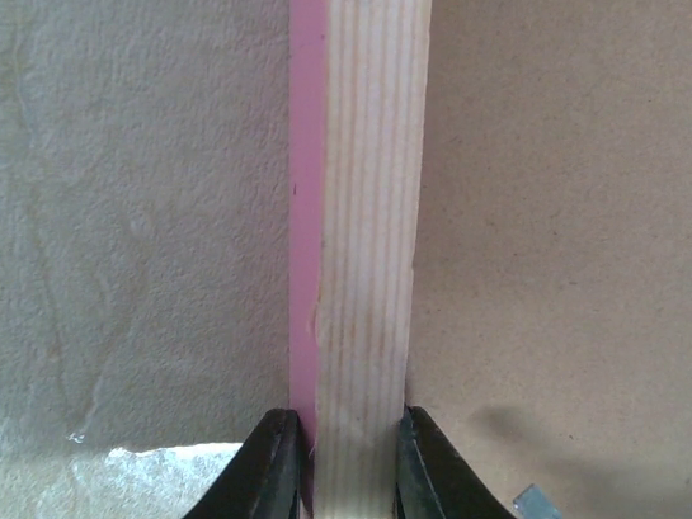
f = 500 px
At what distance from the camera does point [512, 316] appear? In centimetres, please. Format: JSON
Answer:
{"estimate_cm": 10.1}
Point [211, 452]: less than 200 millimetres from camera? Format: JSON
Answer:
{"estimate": true}
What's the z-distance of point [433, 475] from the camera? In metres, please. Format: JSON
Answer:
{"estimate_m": 0.065}
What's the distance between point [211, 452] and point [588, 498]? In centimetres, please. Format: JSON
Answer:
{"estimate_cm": 9.4}
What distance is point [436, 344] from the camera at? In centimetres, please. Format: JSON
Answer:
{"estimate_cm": 9.8}
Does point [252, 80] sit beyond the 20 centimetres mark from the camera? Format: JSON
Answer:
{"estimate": false}
